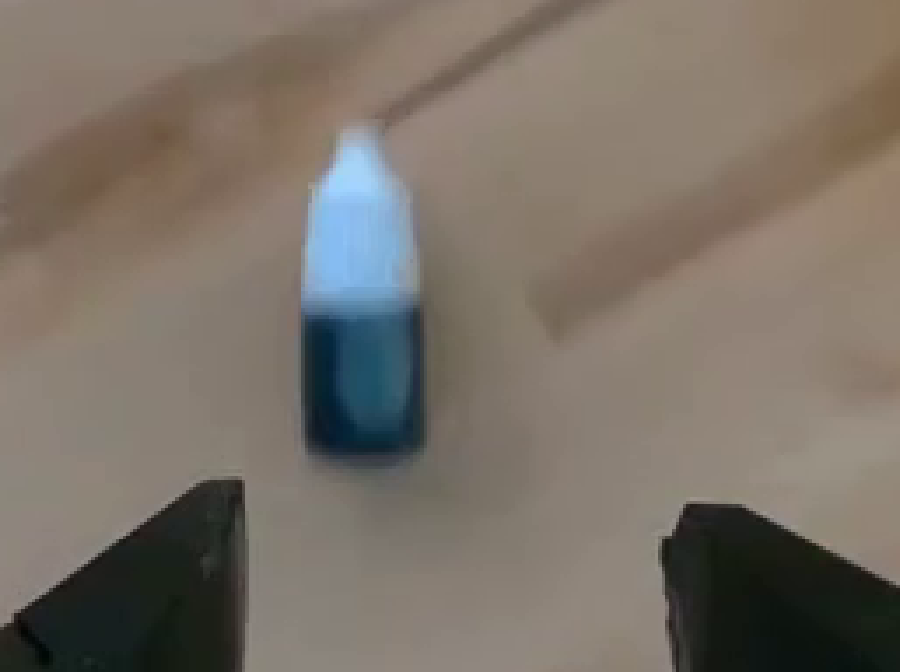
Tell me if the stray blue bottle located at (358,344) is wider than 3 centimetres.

No.

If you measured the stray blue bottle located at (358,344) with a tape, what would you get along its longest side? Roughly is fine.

5 centimetres.

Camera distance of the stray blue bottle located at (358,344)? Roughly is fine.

17 centimetres.

